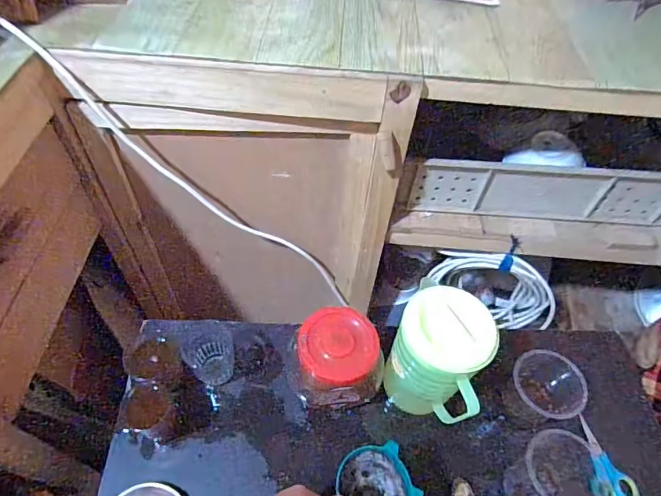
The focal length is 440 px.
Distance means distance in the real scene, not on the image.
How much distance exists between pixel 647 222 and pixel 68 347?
1.188 m

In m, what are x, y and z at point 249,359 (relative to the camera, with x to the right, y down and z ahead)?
(-0.129, 0.177, 0.687)

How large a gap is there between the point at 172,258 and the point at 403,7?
0.723 m

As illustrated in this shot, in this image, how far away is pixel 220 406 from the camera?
0.648m

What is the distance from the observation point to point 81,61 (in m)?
0.653

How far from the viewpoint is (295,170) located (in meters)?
0.854

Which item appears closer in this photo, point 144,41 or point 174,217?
point 144,41

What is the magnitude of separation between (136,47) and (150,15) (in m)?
0.112

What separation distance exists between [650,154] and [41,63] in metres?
1.116

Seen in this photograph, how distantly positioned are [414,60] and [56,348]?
0.801 m

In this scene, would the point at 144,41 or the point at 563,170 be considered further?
the point at 563,170

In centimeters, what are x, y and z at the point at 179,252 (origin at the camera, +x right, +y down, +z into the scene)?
(-36.1, 1.0, 103.7)

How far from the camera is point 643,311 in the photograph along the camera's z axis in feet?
4.545

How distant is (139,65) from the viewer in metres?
0.649

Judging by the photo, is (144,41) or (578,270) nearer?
(144,41)

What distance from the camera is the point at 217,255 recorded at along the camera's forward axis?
1.055 meters

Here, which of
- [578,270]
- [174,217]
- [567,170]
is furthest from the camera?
[578,270]

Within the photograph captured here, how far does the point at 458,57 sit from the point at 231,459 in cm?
68.5

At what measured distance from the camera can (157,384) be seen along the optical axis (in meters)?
0.631

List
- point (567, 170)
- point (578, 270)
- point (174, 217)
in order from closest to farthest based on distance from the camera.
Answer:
1. point (567, 170)
2. point (174, 217)
3. point (578, 270)

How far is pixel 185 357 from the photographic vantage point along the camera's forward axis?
0.661 meters

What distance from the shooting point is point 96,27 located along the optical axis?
0.693m

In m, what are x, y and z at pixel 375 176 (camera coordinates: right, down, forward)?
(0.081, -0.131, 0.817)
